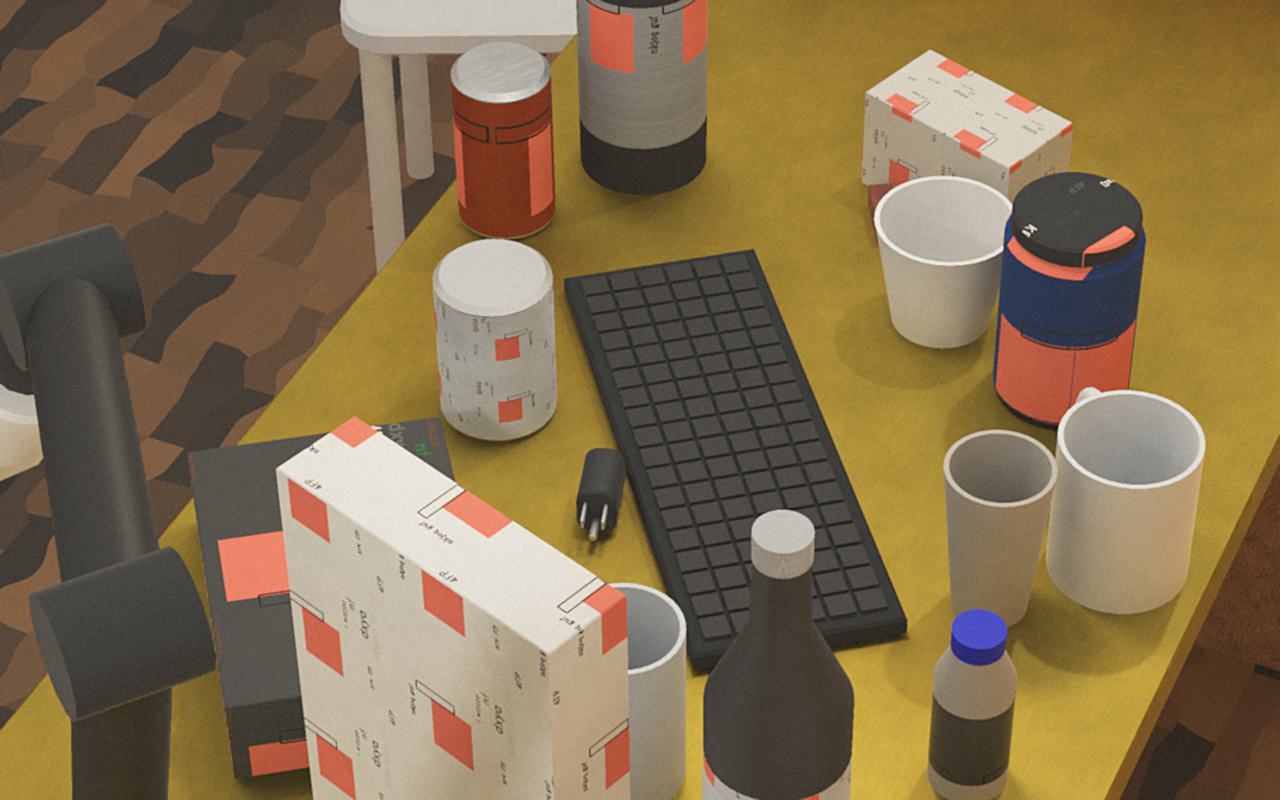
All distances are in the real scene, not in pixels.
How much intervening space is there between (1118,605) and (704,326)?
0.346m

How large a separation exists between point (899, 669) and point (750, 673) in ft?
1.057

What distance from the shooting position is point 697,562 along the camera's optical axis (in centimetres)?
196.7

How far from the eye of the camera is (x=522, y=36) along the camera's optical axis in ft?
9.416

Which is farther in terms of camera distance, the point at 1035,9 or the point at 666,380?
the point at 1035,9

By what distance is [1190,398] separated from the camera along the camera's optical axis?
209.8 centimetres

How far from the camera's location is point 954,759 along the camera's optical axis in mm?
1823

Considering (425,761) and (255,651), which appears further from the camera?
(255,651)

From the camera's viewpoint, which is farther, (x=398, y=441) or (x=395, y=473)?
(x=398, y=441)

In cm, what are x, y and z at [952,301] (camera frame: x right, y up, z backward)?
(19.9, 6.3, -210.1)

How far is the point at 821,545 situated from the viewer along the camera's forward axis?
6.484ft

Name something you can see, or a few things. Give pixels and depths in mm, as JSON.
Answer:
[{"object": "plug", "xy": [600, 491], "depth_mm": 1988}, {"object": "box", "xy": [958, 130], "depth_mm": 2184}]

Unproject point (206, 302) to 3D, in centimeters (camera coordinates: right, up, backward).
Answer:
(-43.6, 9.8, -331.1)

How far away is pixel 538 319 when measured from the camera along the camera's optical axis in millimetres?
2020

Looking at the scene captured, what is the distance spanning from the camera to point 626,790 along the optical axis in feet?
5.388

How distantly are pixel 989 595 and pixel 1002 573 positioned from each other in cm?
2.1

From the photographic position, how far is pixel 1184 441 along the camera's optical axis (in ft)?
6.381

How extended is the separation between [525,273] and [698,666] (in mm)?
277
